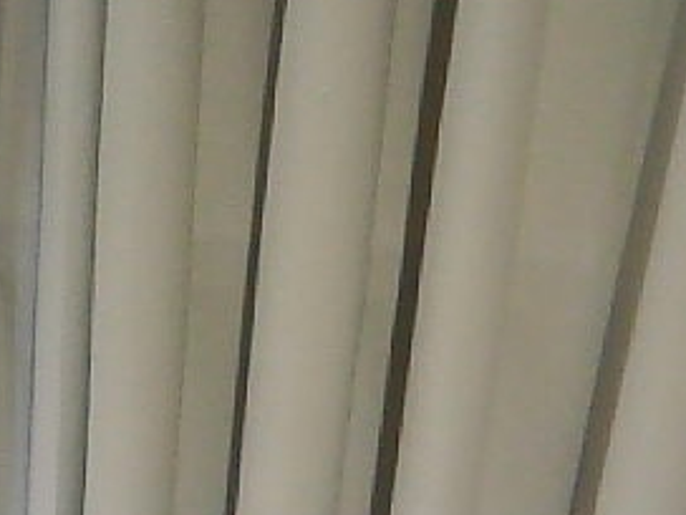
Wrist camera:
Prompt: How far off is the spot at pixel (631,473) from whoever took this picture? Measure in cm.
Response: approximately 83.1 centimetres

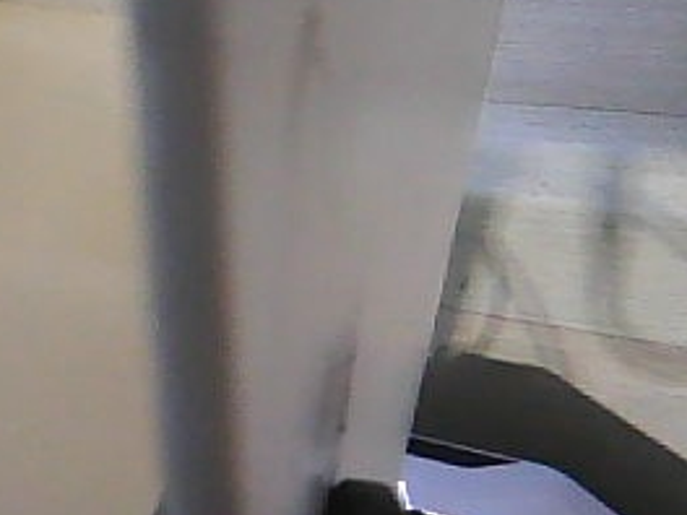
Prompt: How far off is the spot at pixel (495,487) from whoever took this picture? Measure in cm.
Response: approximately 79.2 centimetres

